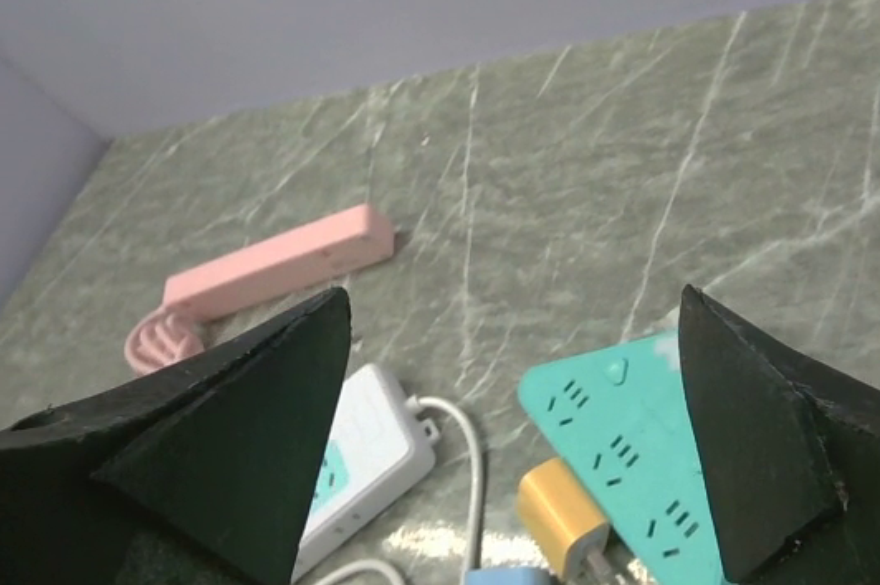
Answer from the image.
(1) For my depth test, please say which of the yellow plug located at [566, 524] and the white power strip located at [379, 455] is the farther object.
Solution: The white power strip
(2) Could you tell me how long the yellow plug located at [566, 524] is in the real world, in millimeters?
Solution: 61 millimeters
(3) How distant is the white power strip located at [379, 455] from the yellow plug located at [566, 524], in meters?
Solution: 0.130 meters
